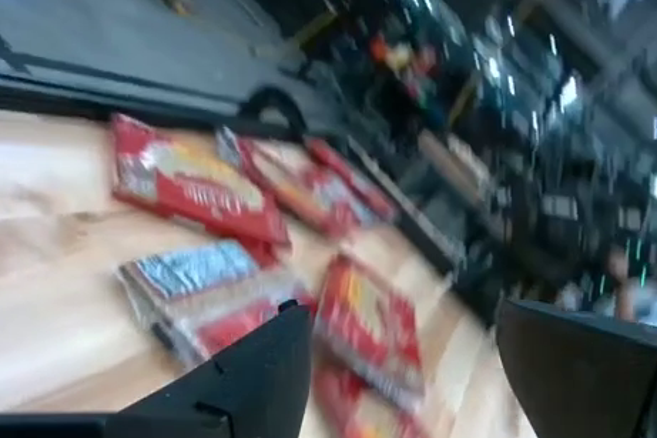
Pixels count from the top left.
Along the tool's pointing axis, how far past the tip is the red popcorn packet at (364, 316)? A rough figure will do.
About 11 inches

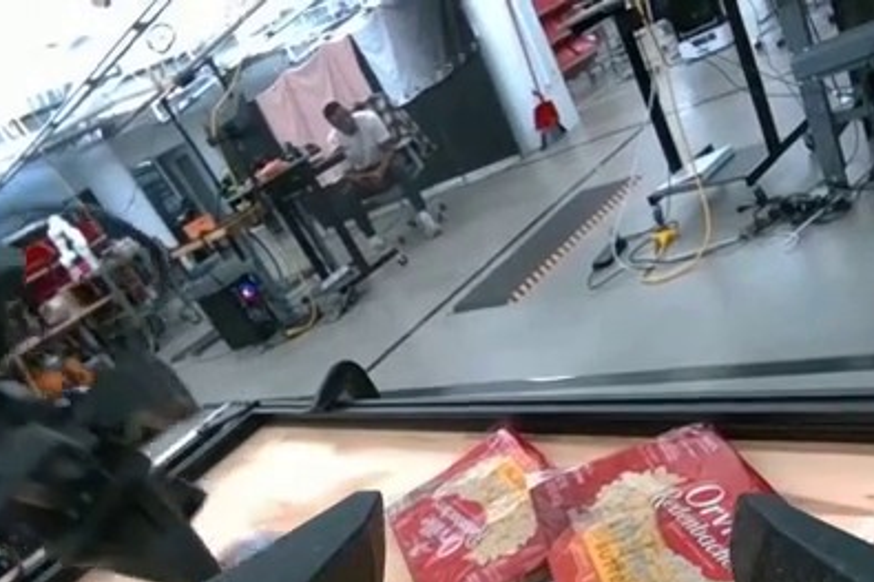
Along the tool's pointing axis, how far past the tip is the packet at (470, 538)? A rough figure will do.
About 10 inches

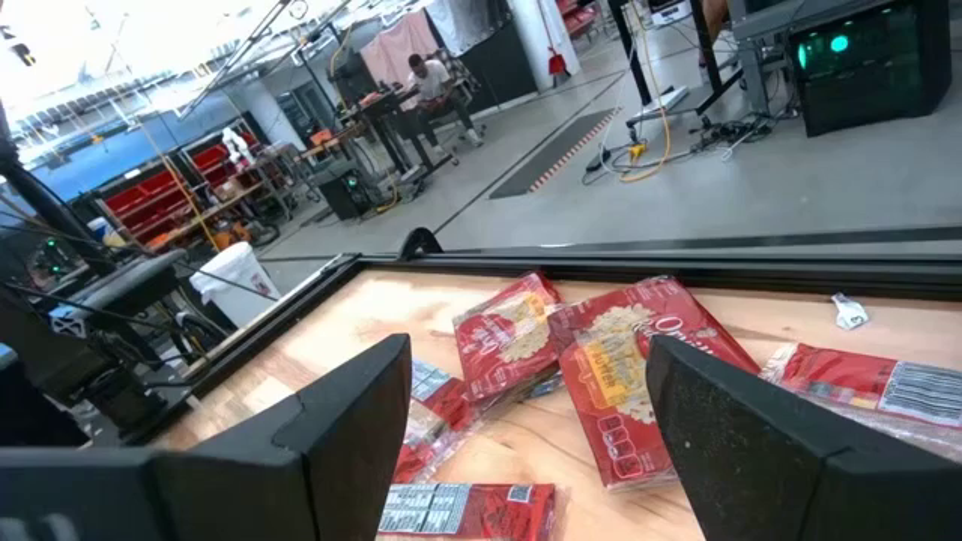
Along the tool's pointing axis, how far past the tip is the red popcorn packet at (606, 328)? A rough figure will do.
About 9 inches

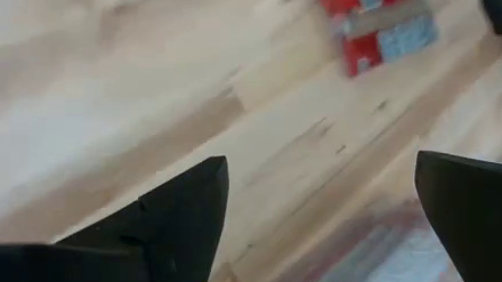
Along the tool's pointing axis, how far past the tip is the red popcorn packet at (377, 7)? A rough figure will do.
About 15 inches

